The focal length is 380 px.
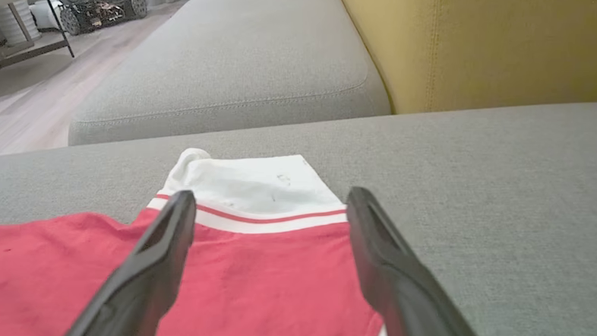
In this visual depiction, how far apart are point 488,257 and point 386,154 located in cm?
12.9

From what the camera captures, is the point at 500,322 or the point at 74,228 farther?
the point at 74,228

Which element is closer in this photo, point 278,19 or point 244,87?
point 244,87

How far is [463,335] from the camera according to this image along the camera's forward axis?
0.216ft

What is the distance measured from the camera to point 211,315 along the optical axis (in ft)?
0.703

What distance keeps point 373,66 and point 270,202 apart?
47.4cm

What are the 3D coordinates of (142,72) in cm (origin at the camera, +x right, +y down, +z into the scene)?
(-29.5, -18.0, 68.2)

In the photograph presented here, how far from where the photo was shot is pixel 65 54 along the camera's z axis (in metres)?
2.429

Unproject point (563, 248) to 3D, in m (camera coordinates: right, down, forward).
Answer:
(0.162, 0.049, 0.239)

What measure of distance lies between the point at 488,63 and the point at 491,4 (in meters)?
0.074

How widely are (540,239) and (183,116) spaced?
1.651ft

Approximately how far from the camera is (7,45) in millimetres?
2835

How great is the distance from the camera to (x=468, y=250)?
0.242 m

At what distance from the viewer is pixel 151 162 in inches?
14.98

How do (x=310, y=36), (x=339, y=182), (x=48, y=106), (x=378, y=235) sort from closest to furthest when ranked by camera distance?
(x=378, y=235)
(x=339, y=182)
(x=310, y=36)
(x=48, y=106)

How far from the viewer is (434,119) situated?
1.329 feet

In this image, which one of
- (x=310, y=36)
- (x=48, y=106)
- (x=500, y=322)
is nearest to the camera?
(x=500, y=322)

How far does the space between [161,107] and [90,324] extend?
585mm

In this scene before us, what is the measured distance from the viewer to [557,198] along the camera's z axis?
0.277 meters

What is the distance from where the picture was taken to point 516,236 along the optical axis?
24.8cm

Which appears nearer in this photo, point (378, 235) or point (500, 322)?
point (378, 235)

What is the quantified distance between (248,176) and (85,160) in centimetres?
24.3

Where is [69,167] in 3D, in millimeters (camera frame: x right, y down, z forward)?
(-255, -1, 394)
